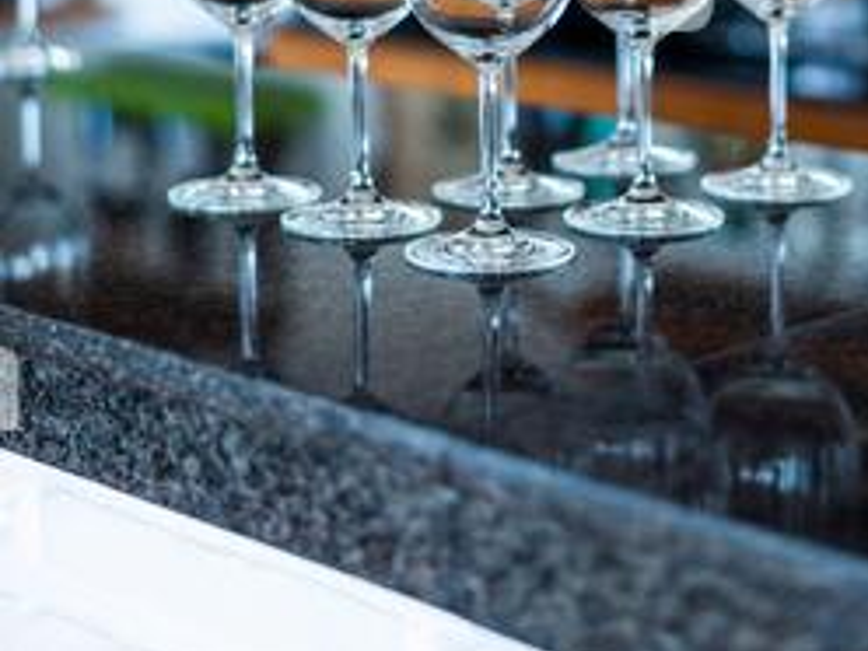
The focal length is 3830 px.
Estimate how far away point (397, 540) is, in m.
1.502
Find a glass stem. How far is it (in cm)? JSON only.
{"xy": [491, 148], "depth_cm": 175.6}
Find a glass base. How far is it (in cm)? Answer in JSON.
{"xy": [491, 257], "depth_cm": 176.2}
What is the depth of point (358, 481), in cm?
151.6
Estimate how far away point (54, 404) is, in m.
1.661
